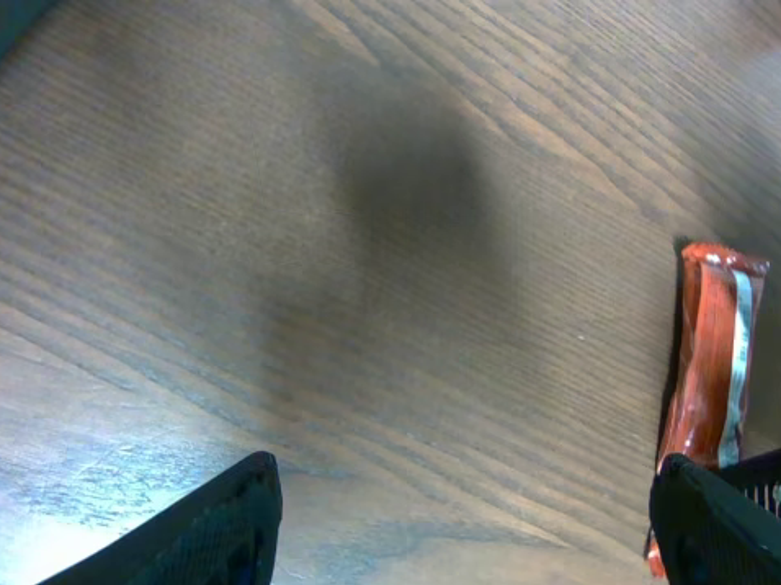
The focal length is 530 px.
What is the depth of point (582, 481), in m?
0.259
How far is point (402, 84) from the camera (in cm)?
26.5
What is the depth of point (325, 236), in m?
0.238
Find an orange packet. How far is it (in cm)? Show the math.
Pixel: (722, 293)
Endpoints: (679, 356), (749, 364)
Apparent size = √((749 - 679)² + (364 - 356)²) = 70 px
True size ≈ 3.9 cm
Depth = focal length × true size / apparent size = 530 × 3.9 / 70 = 29.5 cm
